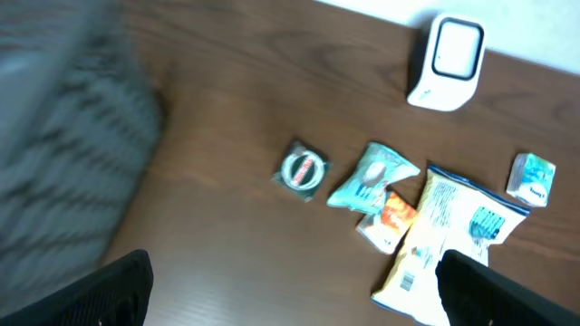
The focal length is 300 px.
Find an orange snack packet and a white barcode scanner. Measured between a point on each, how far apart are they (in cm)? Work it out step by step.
Orange snack packet: pixel (383, 226), depth ≈ 40.2 cm
White barcode scanner: pixel (449, 46), depth ≈ 42.3 cm
Offset in the image plane ≈ 27.6 cm
Depth offset = 42.3 − 40.2 = 2.1 cm
Total distance = √(offset in the image plane² + depth offset²) = √(27.6² + 2.1²) = 27.7 cm
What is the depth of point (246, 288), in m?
0.393
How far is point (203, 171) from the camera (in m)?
0.418
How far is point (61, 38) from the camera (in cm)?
15.7
